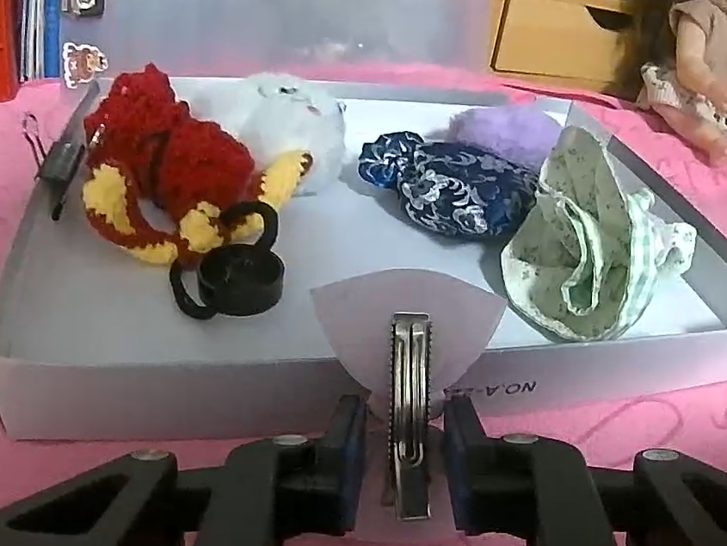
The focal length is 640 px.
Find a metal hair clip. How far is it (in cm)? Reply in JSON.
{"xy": [409, 394], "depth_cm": 14.3}
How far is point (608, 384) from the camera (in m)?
0.217
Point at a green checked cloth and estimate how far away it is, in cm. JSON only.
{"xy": [593, 248], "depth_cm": 23.7}
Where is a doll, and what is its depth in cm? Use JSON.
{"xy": [726, 33], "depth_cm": 49.1}
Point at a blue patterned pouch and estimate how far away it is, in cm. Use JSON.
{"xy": [455, 192], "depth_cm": 27.5}
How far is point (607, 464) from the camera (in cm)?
20.0
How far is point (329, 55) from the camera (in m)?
0.456
